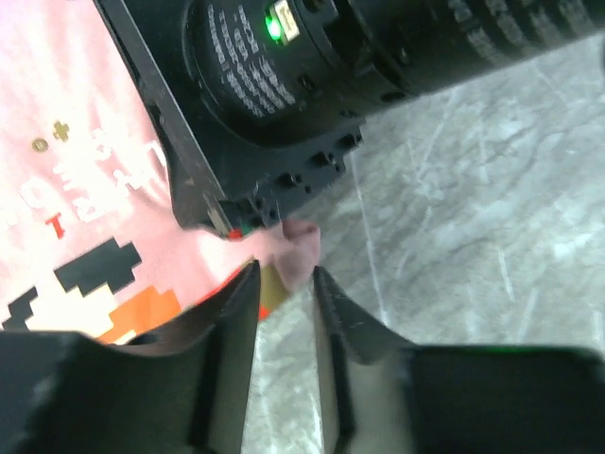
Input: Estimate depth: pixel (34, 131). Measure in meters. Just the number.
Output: 0.186
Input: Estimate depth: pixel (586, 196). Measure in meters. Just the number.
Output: 0.214
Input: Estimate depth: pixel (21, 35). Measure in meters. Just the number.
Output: 0.183
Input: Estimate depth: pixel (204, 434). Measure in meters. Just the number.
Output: 0.072
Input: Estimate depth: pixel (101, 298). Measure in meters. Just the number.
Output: 0.193
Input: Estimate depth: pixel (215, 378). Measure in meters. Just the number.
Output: 0.074
